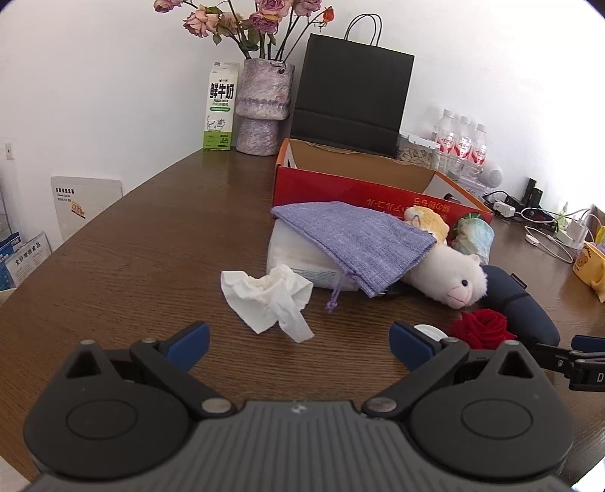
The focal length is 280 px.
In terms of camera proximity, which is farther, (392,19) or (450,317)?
(392,19)

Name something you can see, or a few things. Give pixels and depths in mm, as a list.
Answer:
- white packet (299, 254): 241 mm
- plush sheep (450, 278): 236 mm
- purple pouch (356, 242): 242 mm
- milk carton (221, 108): 615 mm
- black paper bag (352, 91): 571 mm
- brown table (151, 246): 272 mm

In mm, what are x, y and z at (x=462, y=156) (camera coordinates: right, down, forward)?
(459, -277, 673)

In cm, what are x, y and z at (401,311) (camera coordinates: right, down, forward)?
(9.5, 5.4, 24.9)

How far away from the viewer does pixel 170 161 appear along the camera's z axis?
78.4cm

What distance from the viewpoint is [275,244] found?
0.239 meters

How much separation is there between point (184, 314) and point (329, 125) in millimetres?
562

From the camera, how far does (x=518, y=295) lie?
0.803ft

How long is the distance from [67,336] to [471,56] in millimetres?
1014

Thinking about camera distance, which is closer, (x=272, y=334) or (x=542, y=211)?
(x=272, y=334)

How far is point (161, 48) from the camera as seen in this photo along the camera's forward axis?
59.4 cm

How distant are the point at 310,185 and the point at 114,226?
251mm

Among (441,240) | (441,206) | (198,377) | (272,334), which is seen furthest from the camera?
(441,206)

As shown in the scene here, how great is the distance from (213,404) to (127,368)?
0.043m

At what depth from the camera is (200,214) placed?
1.151 feet

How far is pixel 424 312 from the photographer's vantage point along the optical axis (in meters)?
0.250

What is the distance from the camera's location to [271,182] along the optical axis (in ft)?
1.632

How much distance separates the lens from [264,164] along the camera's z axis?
59.2 cm
